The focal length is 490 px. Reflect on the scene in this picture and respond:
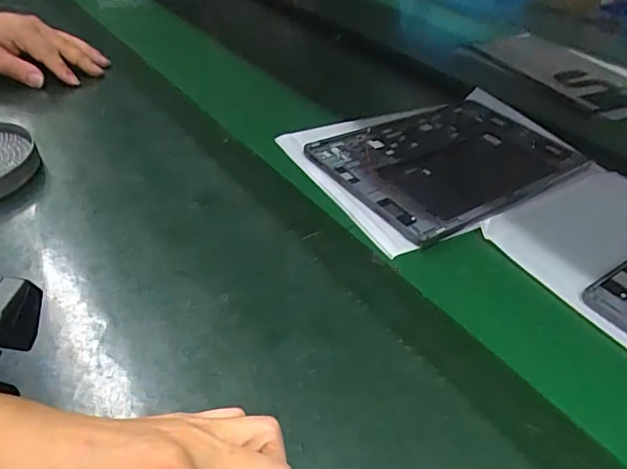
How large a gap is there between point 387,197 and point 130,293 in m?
0.226

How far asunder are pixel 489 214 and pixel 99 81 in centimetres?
44.7

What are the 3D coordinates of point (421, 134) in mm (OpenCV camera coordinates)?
(118, -110, 540)

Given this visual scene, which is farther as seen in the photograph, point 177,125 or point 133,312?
point 177,125

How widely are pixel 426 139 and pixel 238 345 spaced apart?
0.327m

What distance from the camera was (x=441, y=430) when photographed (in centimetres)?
26.8

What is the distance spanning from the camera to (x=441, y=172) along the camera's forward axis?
47.4 cm

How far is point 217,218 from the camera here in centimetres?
39.8

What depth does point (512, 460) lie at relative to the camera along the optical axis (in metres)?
0.257

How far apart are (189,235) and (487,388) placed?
0.243 m

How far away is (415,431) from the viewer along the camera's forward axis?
0.268 metres

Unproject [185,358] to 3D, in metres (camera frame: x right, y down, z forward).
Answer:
(-0.077, 0.074, 0.295)

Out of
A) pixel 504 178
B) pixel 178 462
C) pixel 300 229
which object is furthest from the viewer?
pixel 504 178

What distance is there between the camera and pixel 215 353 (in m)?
0.300

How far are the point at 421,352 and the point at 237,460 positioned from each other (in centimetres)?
13.9

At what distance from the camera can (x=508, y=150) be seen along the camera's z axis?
51.8cm

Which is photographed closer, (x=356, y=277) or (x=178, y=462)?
(x=178, y=462)

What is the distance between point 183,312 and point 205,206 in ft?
0.370

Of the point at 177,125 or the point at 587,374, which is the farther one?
the point at 177,125

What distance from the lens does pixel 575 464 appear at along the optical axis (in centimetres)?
25.4

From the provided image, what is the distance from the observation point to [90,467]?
19.0 cm

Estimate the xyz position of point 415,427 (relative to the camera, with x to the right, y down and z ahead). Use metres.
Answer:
(0.056, 0.105, 0.270)

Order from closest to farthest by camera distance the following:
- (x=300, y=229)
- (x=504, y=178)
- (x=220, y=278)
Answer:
(x=220, y=278) < (x=300, y=229) < (x=504, y=178)
